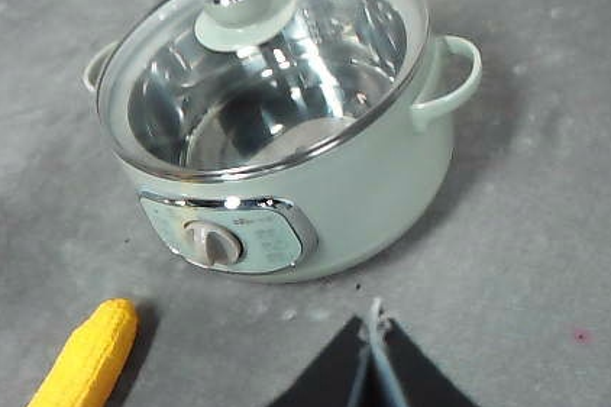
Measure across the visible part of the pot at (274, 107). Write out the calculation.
Actual span ≈ 22.0 cm
Edge pixels: (144, 206), (429, 26)
Span in the image = √((429 - 144)² + (206 - 26)²) = 337 px
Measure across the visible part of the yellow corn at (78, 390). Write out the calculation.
Actual span ≈ 4.2 cm
Edge pixels: (49, 372), (102, 405)
Span in the image = √((102 - 49)² + (405 - 372)²) = 62 px
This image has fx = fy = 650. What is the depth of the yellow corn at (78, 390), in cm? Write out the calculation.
Depth = focal length · actual span / span in the image = 650 · 4.2 / 62 = 44.0 cm
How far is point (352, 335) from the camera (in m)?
0.117
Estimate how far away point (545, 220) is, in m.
0.479
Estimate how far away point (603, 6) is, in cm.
61.4
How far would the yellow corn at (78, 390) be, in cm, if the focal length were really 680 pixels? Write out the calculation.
Depth = focal length · actual span / span in the image = 680 · 4.2 / 62 = 46.1 cm
